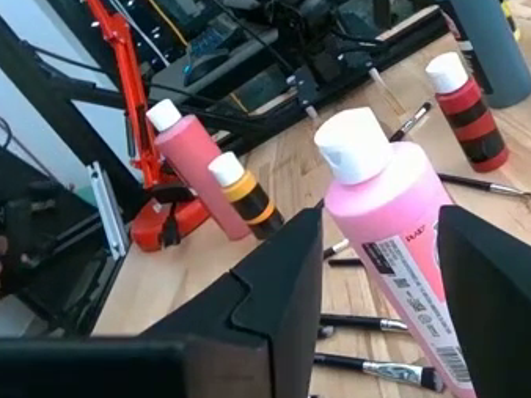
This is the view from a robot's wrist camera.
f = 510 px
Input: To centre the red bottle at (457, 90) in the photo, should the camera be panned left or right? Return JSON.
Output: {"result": "right"}
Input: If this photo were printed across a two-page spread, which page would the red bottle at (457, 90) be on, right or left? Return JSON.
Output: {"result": "right"}
